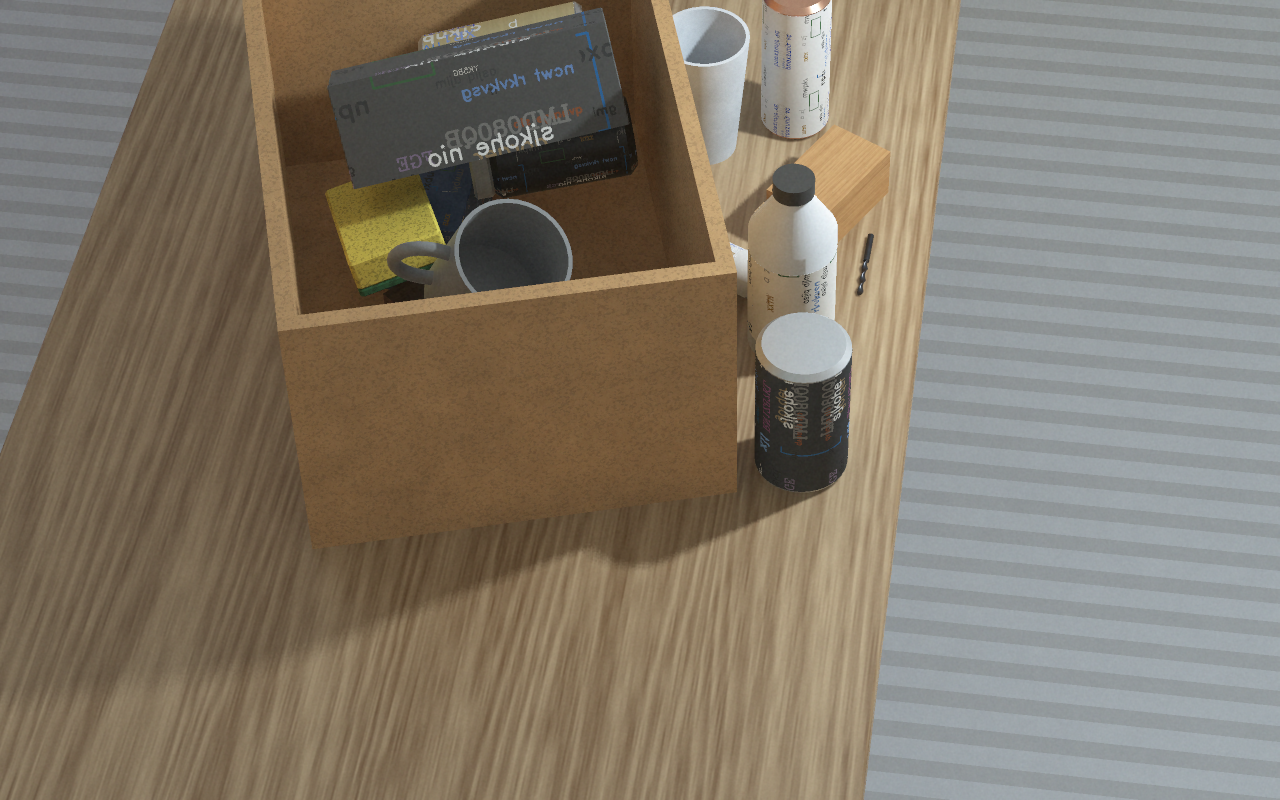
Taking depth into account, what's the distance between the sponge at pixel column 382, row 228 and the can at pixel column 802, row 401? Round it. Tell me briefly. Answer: Roughly 0.3m.
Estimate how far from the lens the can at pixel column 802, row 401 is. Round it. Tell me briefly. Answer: Estimated at 2.1m.
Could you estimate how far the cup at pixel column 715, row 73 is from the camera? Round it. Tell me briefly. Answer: About 2.3m.
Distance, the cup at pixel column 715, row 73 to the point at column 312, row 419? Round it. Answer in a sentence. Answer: That's roughly 0.5m.
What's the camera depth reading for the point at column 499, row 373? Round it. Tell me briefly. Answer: Around 2.0m.
